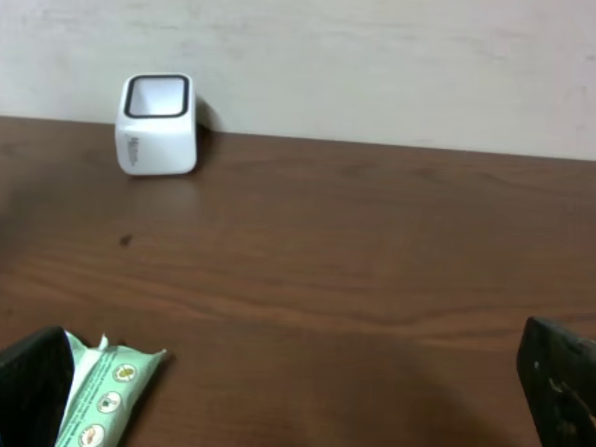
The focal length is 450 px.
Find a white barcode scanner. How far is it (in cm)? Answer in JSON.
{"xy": [156, 125], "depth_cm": 48.6}
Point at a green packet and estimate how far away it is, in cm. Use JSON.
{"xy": [114, 373], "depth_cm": 25.3}
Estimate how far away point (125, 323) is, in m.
0.321
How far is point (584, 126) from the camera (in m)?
0.563
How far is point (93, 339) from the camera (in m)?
0.307
